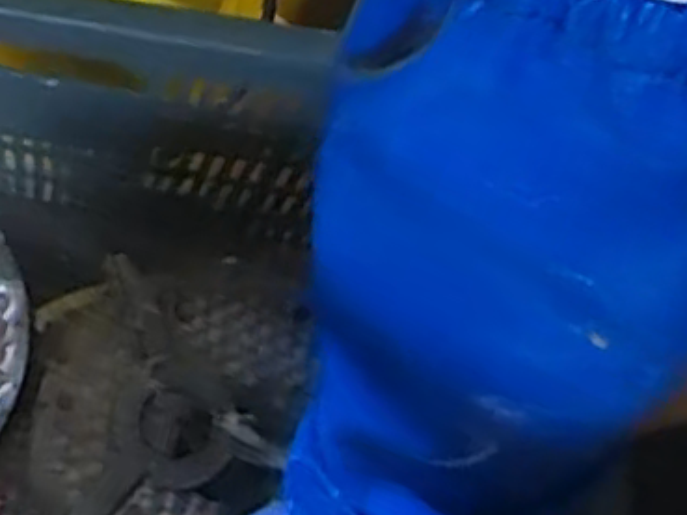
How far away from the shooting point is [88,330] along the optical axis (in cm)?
62.3

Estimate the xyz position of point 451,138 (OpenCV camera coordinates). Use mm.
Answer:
(26, -30, 283)

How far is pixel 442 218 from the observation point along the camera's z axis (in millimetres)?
306

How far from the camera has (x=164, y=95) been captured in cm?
53.3

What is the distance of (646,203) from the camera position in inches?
10.18

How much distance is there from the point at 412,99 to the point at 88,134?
34.2 centimetres

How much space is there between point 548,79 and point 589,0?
0.080 ft

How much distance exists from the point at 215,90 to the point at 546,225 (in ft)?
0.89

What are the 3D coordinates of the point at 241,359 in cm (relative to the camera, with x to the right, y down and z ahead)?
(-6.0, 5.9, 64.0)

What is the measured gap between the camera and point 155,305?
25.23 inches

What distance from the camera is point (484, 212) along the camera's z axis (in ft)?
0.96

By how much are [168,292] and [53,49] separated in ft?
0.64

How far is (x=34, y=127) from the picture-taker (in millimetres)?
581

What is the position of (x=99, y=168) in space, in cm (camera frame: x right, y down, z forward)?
(-14.1, -5.1, 62.6)

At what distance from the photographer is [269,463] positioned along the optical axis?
61.0 centimetres

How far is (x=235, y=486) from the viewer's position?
2.069 feet
